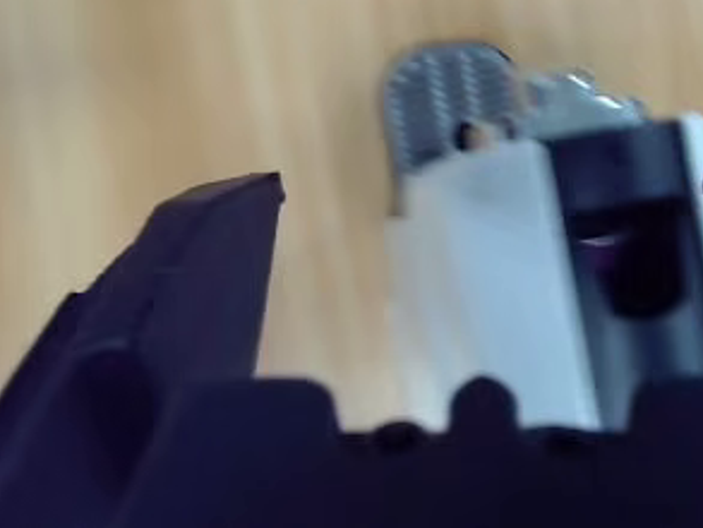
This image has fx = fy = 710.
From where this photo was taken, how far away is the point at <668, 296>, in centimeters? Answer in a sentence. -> Relative to the camera, the point at <668, 296> sits at a depth of 21.4cm.
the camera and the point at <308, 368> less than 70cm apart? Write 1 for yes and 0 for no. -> 1
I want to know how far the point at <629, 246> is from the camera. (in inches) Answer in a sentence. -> The point at <629, 246> appears at a camera distance of 8.6in.
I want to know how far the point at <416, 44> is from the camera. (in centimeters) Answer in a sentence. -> The camera is separated from the point at <416, 44> by 41.3cm.
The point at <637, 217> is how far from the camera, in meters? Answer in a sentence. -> The distance from the camera to the point at <637, 217> is 0.217m.
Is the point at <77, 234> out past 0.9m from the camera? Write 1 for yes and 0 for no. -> 0
